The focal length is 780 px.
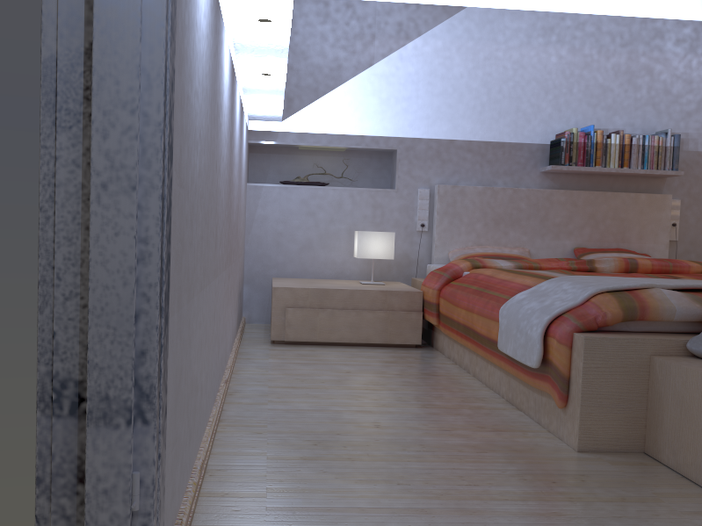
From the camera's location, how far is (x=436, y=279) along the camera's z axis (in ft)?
14.2

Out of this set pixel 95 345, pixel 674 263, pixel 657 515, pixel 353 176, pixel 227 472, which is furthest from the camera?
pixel 353 176

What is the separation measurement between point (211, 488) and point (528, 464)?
92 cm

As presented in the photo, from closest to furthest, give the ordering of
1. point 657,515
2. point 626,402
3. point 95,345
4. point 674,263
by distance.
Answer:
point 95,345, point 657,515, point 626,402, point 674,263

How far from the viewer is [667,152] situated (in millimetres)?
5342

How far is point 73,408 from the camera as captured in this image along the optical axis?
3.98ft

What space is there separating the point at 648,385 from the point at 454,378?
4.09 feet

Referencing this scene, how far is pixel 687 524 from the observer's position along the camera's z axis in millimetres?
1812

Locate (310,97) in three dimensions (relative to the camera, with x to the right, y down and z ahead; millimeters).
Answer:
(-273, -1117, 5274)

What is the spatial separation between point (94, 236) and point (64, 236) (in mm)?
63

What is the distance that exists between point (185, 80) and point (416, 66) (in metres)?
4.03

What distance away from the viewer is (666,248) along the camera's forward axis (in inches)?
215

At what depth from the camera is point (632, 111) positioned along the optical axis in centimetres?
551

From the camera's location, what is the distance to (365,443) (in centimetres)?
238

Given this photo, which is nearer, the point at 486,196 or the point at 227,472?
the point at 227,472

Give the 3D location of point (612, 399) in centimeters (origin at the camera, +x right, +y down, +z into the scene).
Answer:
(80, 42, 240)

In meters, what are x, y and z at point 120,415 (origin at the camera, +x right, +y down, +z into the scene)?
(-0.36, 0.24, 1.19)

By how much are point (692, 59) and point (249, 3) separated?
4084mm

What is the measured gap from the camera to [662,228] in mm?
5456

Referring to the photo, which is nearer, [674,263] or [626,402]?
[626,402]

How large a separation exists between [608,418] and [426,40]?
3554 mm

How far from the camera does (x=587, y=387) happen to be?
7.85ft

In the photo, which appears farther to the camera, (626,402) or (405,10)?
(405,10)
